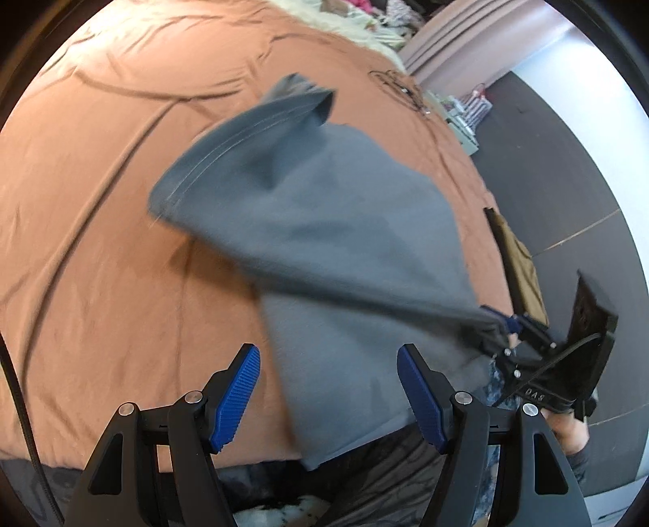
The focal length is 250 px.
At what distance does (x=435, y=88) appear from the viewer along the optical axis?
3.979ft

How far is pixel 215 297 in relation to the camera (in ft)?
0.47

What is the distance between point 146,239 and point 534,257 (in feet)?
5.51

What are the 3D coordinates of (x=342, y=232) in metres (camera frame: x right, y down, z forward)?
(0.013, -0.039, 0.195)

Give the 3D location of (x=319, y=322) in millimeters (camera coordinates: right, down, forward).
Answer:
(-4, 27, 165)

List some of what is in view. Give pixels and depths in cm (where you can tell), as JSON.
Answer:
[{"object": "grey garment", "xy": [324, 227], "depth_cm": 18.7}, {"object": "orange bed cover", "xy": [101, 202]}]

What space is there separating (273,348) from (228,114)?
0.773 ft

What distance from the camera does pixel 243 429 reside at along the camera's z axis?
4.87 inches

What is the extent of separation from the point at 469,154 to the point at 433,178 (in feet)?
4.72

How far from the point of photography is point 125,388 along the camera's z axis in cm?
9.5

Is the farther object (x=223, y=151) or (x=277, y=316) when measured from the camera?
(x=277, y=316)

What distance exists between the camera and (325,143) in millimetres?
234

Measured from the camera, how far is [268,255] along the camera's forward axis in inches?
5.93

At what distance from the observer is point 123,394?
9.3cm

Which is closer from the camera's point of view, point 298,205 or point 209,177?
point 209,177

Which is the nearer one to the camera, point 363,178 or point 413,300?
point 413,300

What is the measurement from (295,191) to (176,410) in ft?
0.55

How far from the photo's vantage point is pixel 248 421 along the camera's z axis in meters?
0.13
